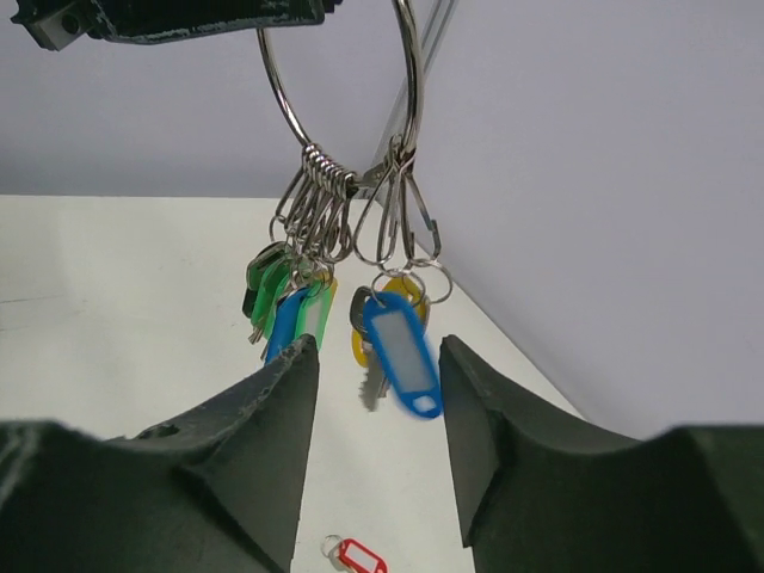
If a lamp at the camera lit two equally pale objects, which would get more light, the blue tag @ (390, 321) or the red tag @ (353, 555)?
the blue tag
Would the blue tag @ (390, 321) need a longer hook than the red tag @ (353, 555) to pull it in to the camera?
no
Looking from the bottom of the picture upward, is the blue tag @ (390, 321) seen later than the red tag @ (353, 555)?
yes
